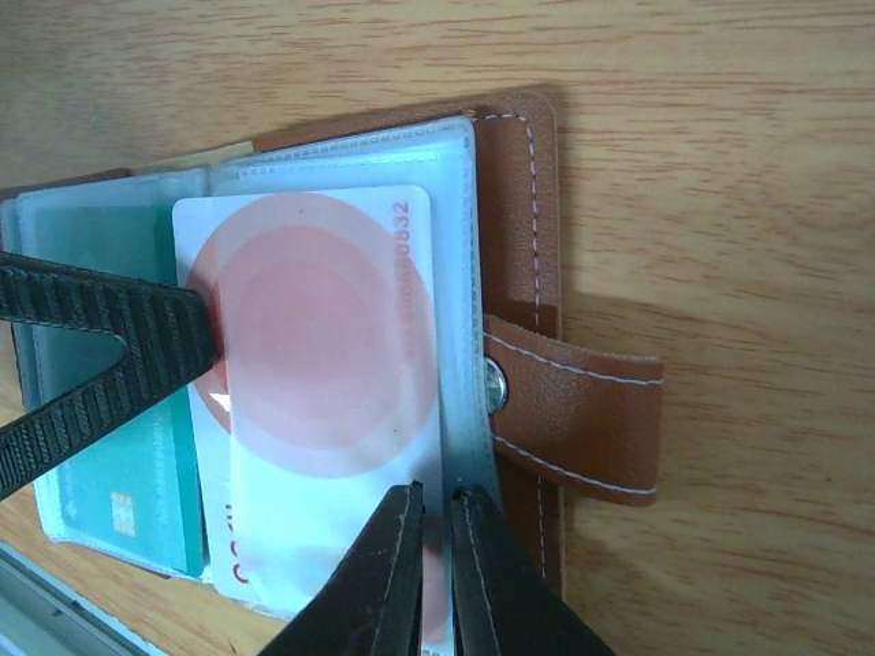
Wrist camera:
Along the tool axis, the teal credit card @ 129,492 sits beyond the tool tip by 2.3 cm.
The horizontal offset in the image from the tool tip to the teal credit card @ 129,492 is 7.2 cm left.
